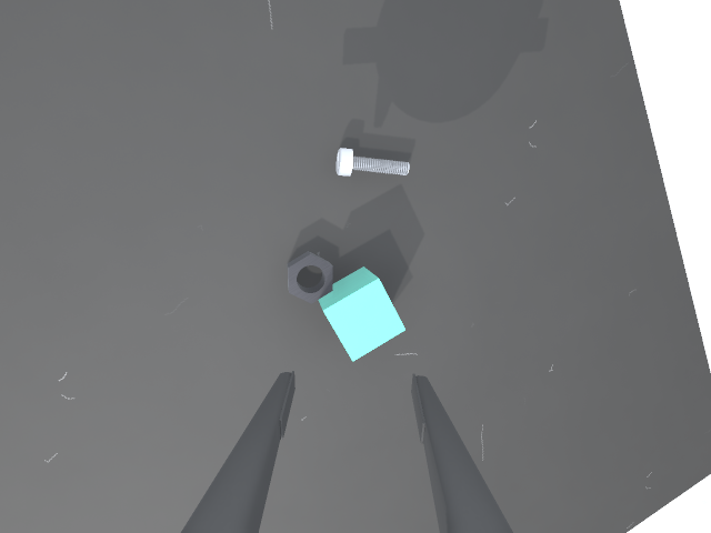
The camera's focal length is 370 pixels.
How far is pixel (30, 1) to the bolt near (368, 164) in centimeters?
17.9 cm.

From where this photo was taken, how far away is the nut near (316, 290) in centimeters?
22.2 cm.

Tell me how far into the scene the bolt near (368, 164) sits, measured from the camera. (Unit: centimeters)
21.5 cm.

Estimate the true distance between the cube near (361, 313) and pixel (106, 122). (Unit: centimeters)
16.6 cm.

